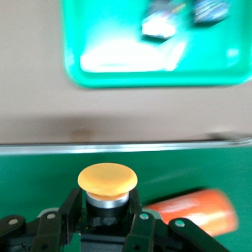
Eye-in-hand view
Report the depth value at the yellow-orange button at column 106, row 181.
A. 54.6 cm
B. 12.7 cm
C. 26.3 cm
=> B. 12.7 cm
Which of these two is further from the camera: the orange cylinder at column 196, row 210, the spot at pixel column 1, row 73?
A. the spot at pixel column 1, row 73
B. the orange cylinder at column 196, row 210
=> A. the spot at pixel column 1, row 73
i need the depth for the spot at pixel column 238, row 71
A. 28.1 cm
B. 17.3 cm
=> A. 28.1 cm
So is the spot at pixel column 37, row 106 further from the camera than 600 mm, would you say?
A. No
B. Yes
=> A. No
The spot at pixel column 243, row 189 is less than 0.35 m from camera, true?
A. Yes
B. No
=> A. Yes
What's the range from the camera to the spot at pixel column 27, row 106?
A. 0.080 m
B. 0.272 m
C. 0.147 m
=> B. 0.272 m
